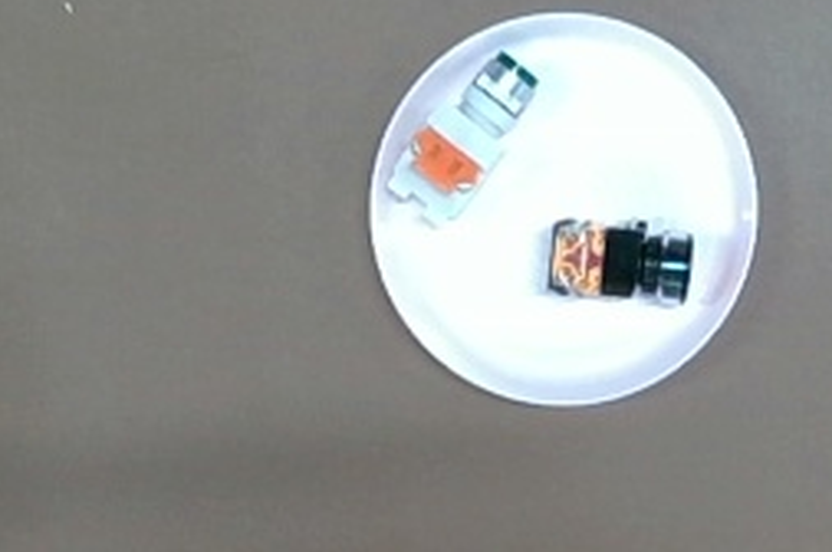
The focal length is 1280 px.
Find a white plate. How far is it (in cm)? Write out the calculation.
Position in the image: (623, 139)
Endpoints: (426, 73), (701, 347)
Size in the image = sqrt((701 - 426)^2 + (347 - 73)^2) = 388 px
Actual size ≈ 18.5 cm
Distance = focal length * actual size / size in the image = 1280 * 18.5 / 388 = 61.0 cm
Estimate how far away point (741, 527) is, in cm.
65.0
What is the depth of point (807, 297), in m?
0.63
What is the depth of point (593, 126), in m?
0.61
